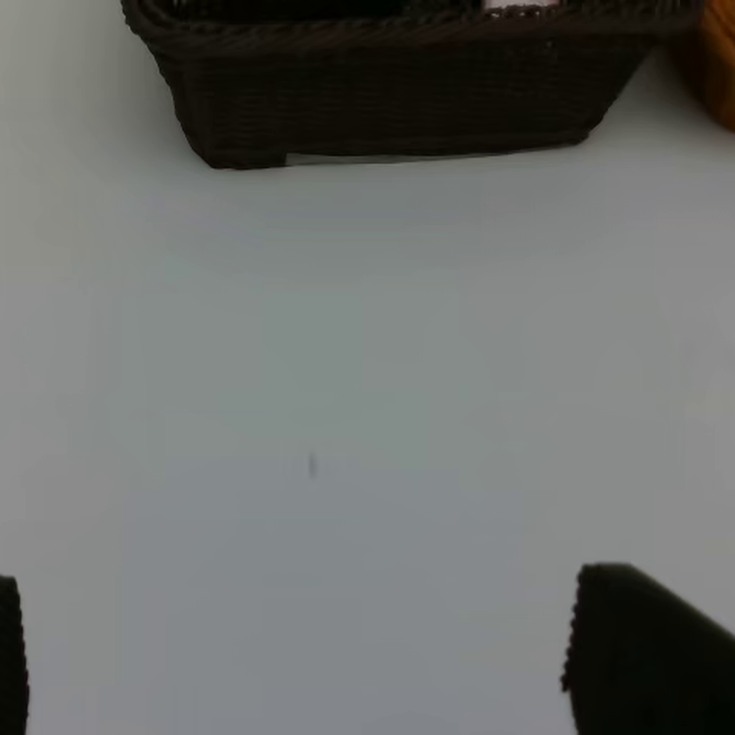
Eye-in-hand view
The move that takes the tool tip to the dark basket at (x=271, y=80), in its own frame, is 0.001 m left, 0.025 m up and 0.399 m forward.
